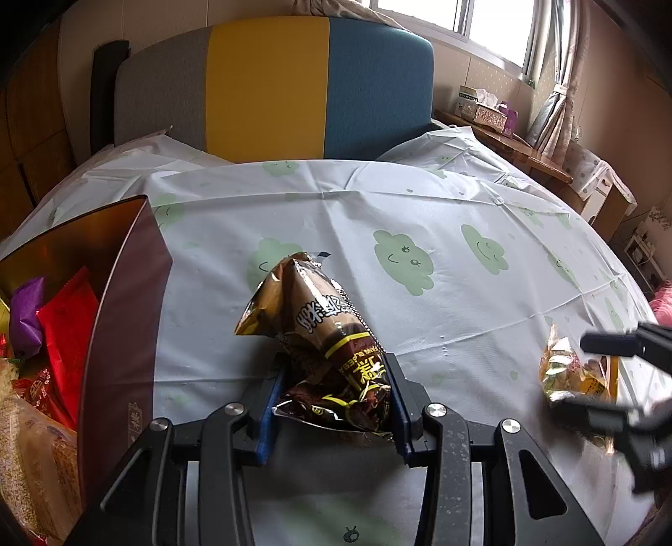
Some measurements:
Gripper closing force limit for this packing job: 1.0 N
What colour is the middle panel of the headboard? The middle panel of the headboard is yellow.
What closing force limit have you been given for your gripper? My gripper's closing force limit is 1.0 N.
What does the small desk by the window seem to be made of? Wood
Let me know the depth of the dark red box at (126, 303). 3.5 inches, roughly.
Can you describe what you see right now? A gripper holds a brown snack packet above a white sheet with green smiling cloud shapes, with an open box of wrapped treats on the left and another gripper holding a shiny packet on the right.
